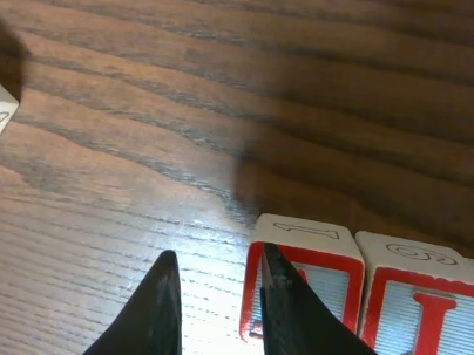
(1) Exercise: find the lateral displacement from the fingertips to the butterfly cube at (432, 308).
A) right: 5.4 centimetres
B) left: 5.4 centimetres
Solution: A)
